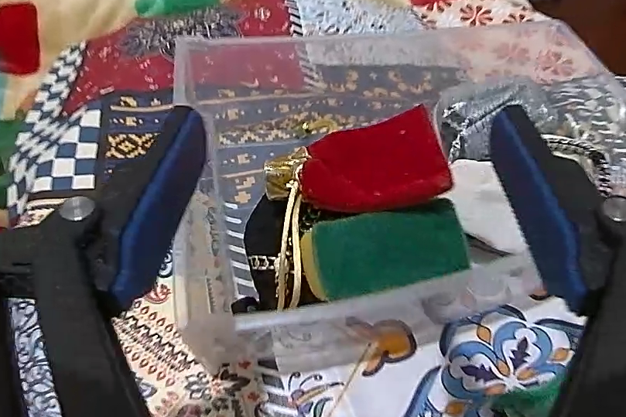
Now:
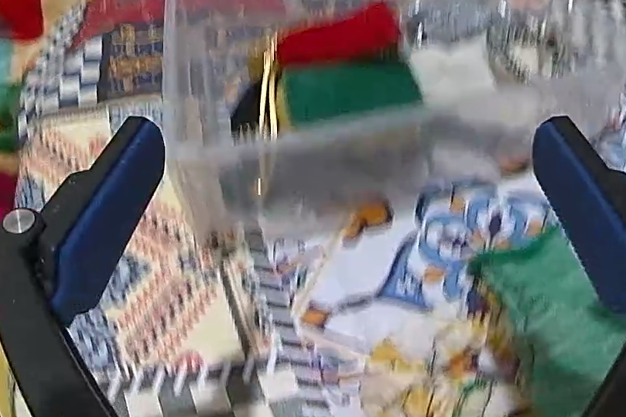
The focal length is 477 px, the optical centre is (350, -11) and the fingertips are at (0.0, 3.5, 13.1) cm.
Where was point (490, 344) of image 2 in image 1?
out of view
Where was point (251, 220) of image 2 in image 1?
[267, 350]
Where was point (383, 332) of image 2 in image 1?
out of view
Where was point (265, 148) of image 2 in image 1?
[286, 310]
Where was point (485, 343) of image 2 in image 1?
out of view
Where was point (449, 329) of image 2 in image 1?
out of view
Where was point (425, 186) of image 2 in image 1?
[451, 314]
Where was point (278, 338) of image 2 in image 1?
out of view
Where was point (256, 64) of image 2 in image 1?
[277, 182]
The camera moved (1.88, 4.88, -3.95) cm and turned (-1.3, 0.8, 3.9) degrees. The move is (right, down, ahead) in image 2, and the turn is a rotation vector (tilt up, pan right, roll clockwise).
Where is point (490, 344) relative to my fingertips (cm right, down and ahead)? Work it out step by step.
Match in image 1: out of view, so can't triangulate
Estimated depth ≈ 15.7 cm
Right of the camera ≈ 6.1 cm
Down from the camera ≈ 15.4 cm
From the fingertips = (right, down, depth) - fingertips = (6.1, 15.4, 15.7) - (0.0, 3.5, 13.1) = (6.1, 11.9, 2.6) cm
Would the fingertips close on that exact spot? no
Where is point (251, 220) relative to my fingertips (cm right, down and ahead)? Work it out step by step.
Match in image 1: (267, 350)
Lens distortion: too large to triangulate
Estimated depth ≈ 20.6 cm
Right of the camera ≈ -4.7 cm
Down from the camera ≈ 11.0 cm
From the fingertips = (right, down, depth) - fingertips = (-4.7, 11.0, 20.6) - (0.0, 3.5, 13.1) = (-4.7, 7.5, 7.5) cm
Would the fingertips close on that exact spot? no
